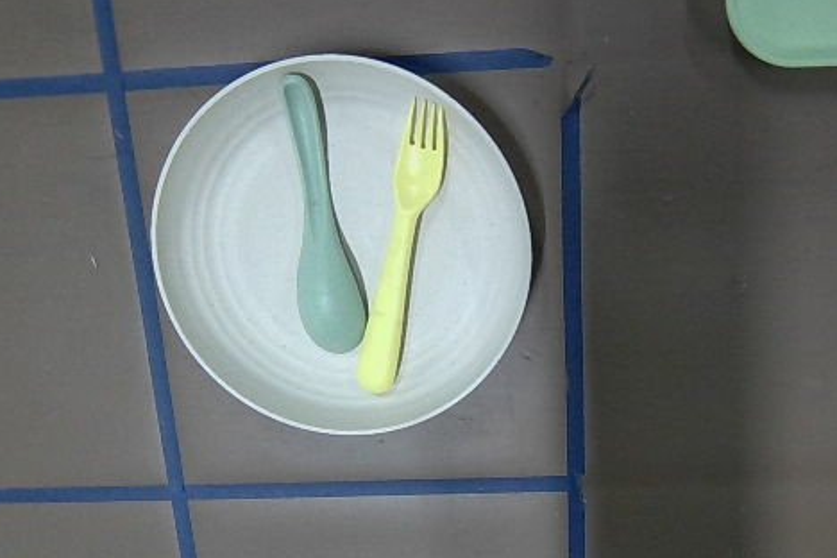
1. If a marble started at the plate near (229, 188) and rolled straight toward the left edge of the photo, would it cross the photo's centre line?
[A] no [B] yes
A
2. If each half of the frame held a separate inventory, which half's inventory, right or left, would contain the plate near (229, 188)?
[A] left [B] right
A
